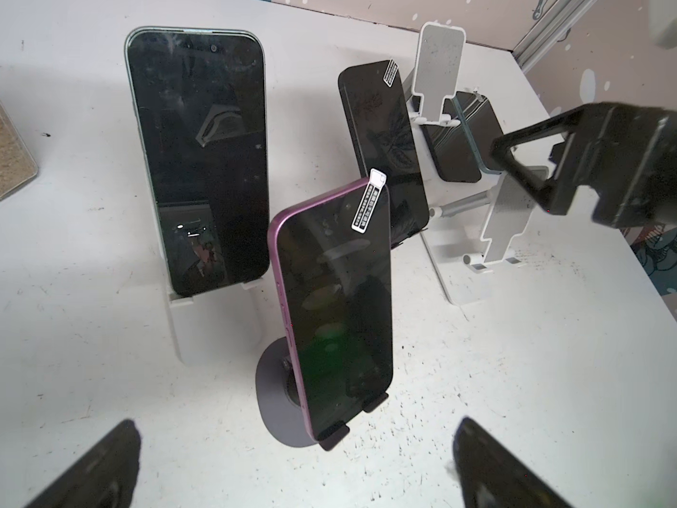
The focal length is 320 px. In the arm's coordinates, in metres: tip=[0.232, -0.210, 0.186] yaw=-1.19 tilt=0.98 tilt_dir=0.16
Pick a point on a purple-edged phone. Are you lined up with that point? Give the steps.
Purple-edged phone: at (334, 306)
Going straight down, the gripper lands at: (219, 432)
Offset right in the picture ≈ 0.040 m
Offset up in the picture ≈ 0.056 m
Picture right, in the arm's axes = (cos(yaw), sin(yaw)) = (cos(-1.19), sin(-1.19)) = (0.372, -0.928)
Picture up, in the arm's axes = (-sin(yaw), cos(yaw)) = (0.928, 0.372)
Move = offset right × picture right + offset up × picture up = 0.040 × (0.372, -0.928) + 0.056 × (0.928, 0.372) = (0.067, -0.016) m
New position = tip + move = (0.232, -0.210) + (0.067, -0.016) = (0.299, -0.226) m
Distance to move = √(0.067² + (-0.016)²) = 0.069 m
Lined up (within 0.02 m)? 0.069 ≥ 0.02, so no
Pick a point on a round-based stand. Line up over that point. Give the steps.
Round-based stand: at (271, 400)
Going straight down, the gripper lands at: (219, 432)
Offset right in the picture ≈ 0.040 m
Offset up in the picture ≈ 0.021 m
Picture right, in the arm's axes = (cos(yaw), sin(yaw)) = (cos(-1.19), sin(-1.19)) = (0.372, -0.928)
Picture up, in the arm's axes = (-sin(yaw), cos(yaw)) = (0.928, 0.372)
Move = offset right × picture right + offset up × picture up = 0.040 × (0.372, -0.928) + 0.021 × (0.928, 0.372) = (0.034, -0.029) m
New position = tip + move = (0.232, -0.210) + (0.034, -0.029) = (0.266, -0.239) m
Distance to move = √(0.034² + (-0.029)²) = 0.045 m
Already lined up (within 0.02 m)? 0.045 ≥ 0.02, so no
